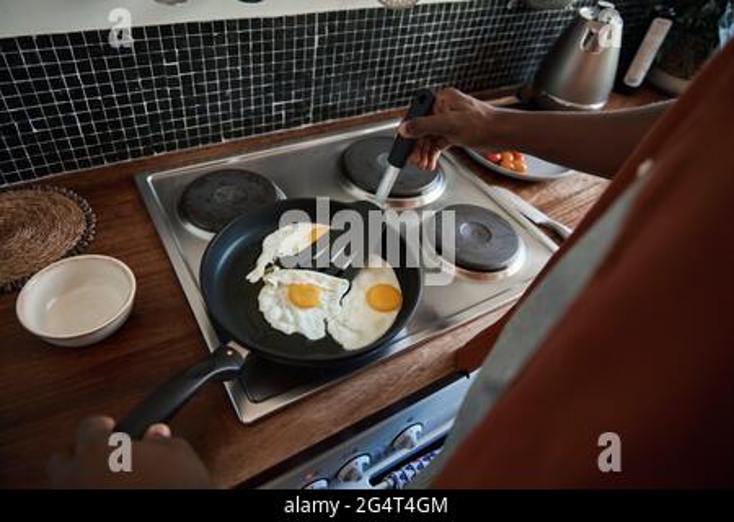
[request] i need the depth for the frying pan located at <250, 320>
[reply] 27.0 inches
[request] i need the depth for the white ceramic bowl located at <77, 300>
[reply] 26.0 inches
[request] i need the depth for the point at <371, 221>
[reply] 31.5 inches
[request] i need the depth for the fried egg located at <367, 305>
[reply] 28.2 inches
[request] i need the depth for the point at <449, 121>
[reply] 29.5 inches
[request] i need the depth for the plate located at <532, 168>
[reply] 39.3 inches
